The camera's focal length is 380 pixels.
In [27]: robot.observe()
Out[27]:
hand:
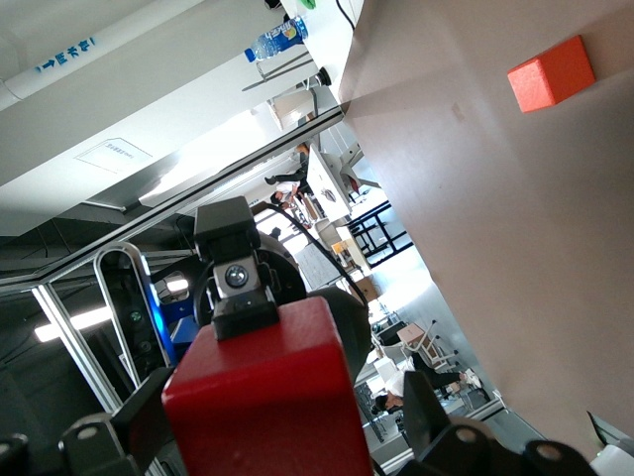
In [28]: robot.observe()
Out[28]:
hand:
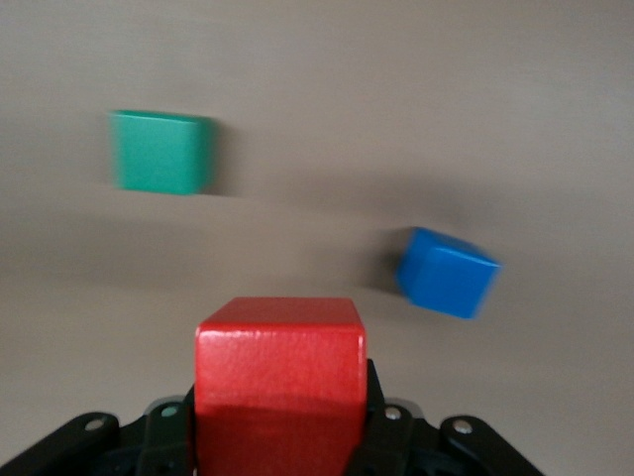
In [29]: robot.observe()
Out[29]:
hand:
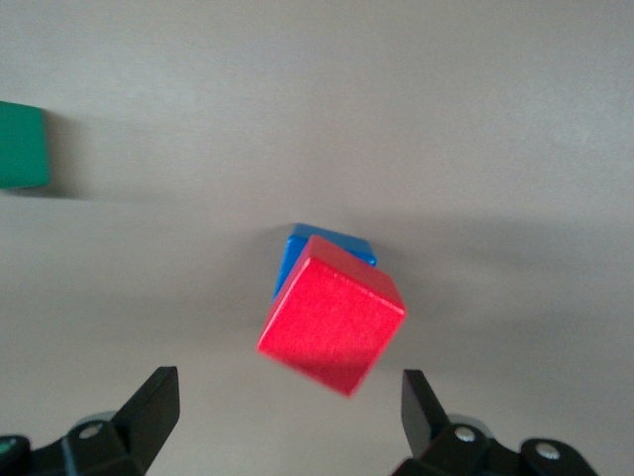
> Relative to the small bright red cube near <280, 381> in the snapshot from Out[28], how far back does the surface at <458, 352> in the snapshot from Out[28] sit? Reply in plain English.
Something like 22.5 cm.
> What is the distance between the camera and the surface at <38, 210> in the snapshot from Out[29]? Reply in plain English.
It's about 26.2 cm away.
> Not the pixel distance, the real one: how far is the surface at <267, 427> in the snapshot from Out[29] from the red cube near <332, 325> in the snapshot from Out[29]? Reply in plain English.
About 16.7 cm, straight-line.
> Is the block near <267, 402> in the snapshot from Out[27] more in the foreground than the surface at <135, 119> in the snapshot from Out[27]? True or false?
true
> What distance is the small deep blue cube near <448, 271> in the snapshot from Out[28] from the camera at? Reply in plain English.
Depth: 27.4 cm.
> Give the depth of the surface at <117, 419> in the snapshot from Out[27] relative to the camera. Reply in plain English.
Close to 11.3 cm.
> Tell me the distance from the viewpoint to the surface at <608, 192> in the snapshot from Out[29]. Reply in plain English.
I'd say 24.3 cm.
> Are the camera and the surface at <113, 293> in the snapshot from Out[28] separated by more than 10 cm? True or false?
true
